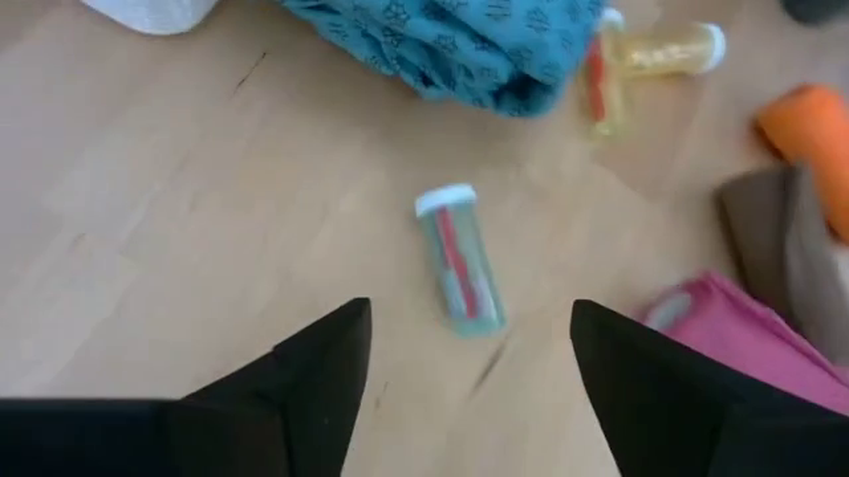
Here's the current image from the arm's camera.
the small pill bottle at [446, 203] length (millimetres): 73
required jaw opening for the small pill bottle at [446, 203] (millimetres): 25
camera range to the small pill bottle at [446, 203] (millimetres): 200
